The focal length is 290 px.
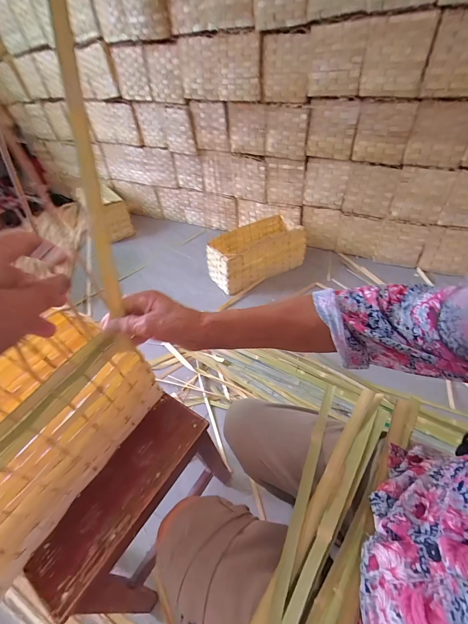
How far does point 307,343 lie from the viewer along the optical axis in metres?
0.359

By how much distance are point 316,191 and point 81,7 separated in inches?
55.95

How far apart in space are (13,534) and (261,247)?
3.635 feet

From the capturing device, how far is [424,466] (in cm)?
37.9

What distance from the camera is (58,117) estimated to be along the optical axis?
6.467 ft

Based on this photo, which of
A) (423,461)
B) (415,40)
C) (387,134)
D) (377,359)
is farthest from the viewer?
(387,134)

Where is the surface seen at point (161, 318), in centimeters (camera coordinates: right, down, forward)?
(-8.7, 0.8, 34.6)

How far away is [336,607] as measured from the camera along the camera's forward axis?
31.3 cm

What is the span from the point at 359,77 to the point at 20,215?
2346 mm

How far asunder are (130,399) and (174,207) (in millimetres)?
1581

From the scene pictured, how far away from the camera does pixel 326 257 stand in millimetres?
1461

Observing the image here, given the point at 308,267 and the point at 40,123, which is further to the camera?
the point at 40,123

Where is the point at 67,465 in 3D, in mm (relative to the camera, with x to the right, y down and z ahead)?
(-233, 215, 408)

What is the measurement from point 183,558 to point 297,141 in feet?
4.500

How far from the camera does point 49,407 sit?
353 mm

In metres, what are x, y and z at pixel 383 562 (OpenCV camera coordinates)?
(0.137, 0.231, 0.268)

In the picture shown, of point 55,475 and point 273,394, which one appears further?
point 273,394

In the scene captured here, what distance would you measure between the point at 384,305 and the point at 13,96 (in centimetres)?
270.8

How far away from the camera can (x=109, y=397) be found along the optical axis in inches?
17.30

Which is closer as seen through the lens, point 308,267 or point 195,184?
point 308,267

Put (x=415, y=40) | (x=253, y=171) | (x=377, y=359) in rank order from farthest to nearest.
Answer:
(x=253, y=171) > (x=415, y=40) > (x=377, y=359)

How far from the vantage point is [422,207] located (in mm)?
1137

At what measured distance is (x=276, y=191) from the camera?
4.651 feet
